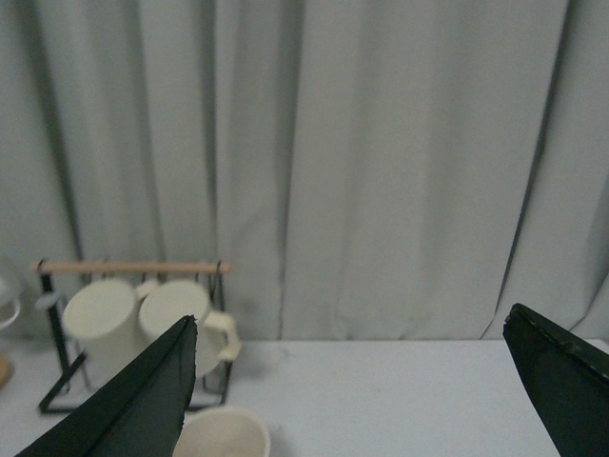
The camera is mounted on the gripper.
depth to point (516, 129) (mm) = 458
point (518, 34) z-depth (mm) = 414
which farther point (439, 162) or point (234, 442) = point (439, 162)
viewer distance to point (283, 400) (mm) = 507
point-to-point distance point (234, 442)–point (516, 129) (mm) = 485
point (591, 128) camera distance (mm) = 455
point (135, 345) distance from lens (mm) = 421
